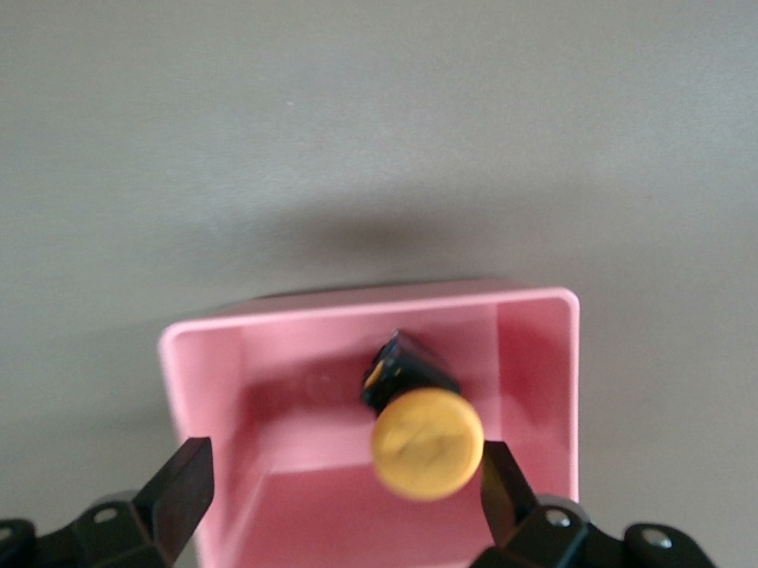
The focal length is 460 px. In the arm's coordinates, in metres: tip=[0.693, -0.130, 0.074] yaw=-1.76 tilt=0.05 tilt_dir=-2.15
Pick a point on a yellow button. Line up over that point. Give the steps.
Yellow button: at (428, 440)
Where the gripper would land: (352, 382)
Offset right in the picture ≈ 0.027 m
Offset up in the picture ≈ 0.008 m (as if seen from straight overhead; perspective puts the point's pixel below the landing spot)
Picture right, in the arm's axes = (cos(yaw), sin(yaw)) = (cos(-1.76), sin(-1.76)) = (-0.188, -0.982)
Picture up, in the arm's axes = (-sin(yaw), cos(yaw)) = (0.982, -0.188)
Move = offset right × picture right + offset up × picture up = 0.027 × (-0.188, -0.982) + 0.008 × (0.982, -0.188) = (0.003, -0.028) m
Goal = tip + move = (0.693, -0.130) + (0.003, -0.028) = (0.696, -0.158) m
Length of the move = √(0.003² + (-0.028)²) = 0.028 m
Already lined up (within 0.02 m)? 0.028 ≥ 0.02, so no
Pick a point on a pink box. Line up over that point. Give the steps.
Pink box: at (264, 375)
Where the gripper would land: (352, 382)
Offset right in the picture ≈ -0.044 m
Offset up in the picture ≈ 0.006 m
Picture right, in the arm's axes = (cos(yaw), sin(yaw)) = (cos(-1.76), sin(-1.76)) = (-0.188, -0.982)
Picture up, in the arm's axes = (-sin(yaw), cos(yaw)) = (0.982, -0.188)
Move = offset right × picture right + offset up × picture up = -0.044 × (-0.188, -0.982) + 0.006 × (0.982, -0.188) = (0.014, 0.042) m
Goal = tip + move = (0.693, -0.130) + (0.014, 0.042) = (0.707, -0.088) m
Length of the move = √(0.014² + 0.042²) = 0.044 m
Already lined up (within 0.02 m)? 0.044 ≥ 0.02, so no
